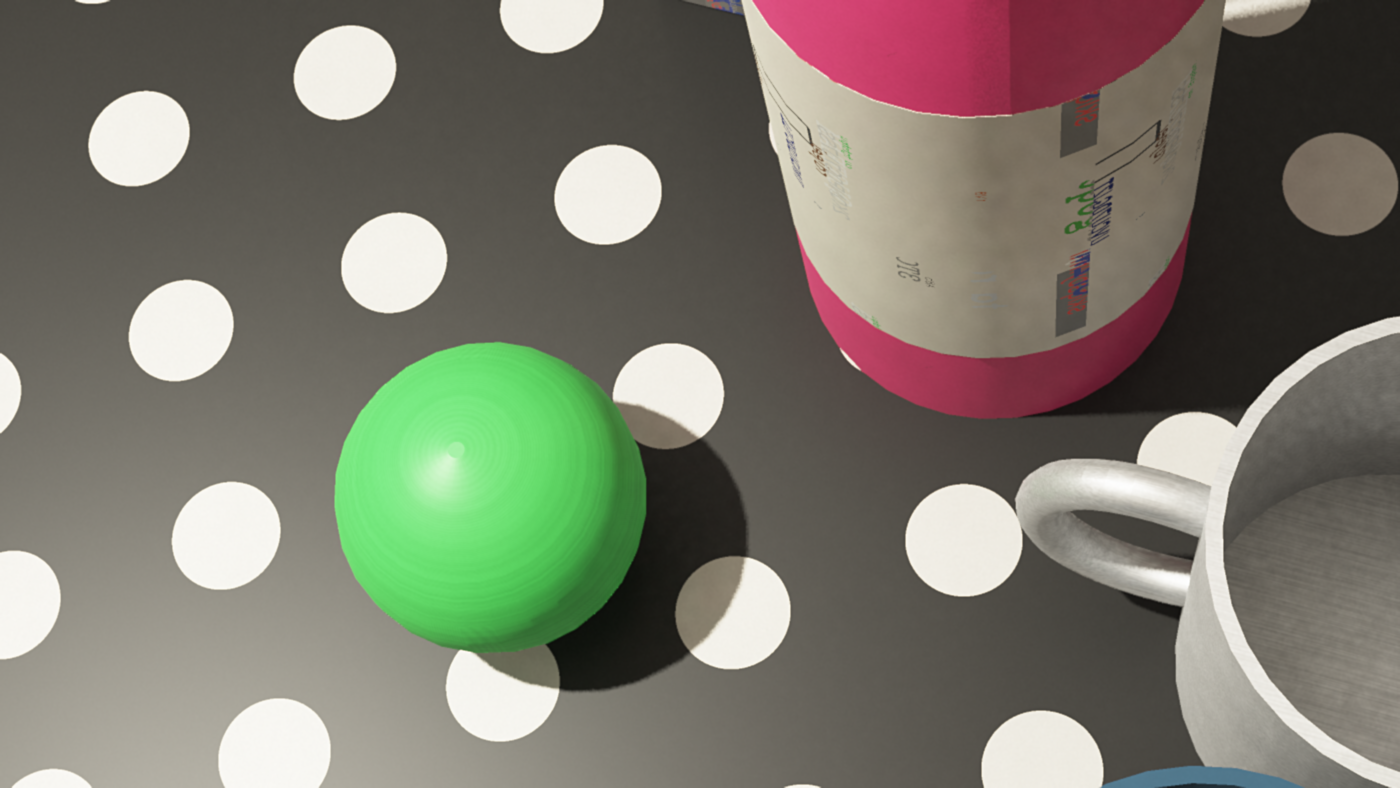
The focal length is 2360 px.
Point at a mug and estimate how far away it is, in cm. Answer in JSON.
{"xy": [1278, 565], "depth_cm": 51.1}
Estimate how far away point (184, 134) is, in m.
0.587
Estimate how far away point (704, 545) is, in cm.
53.4
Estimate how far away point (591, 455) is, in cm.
48.7
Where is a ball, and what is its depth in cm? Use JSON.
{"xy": [490, 498], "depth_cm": 47.6}
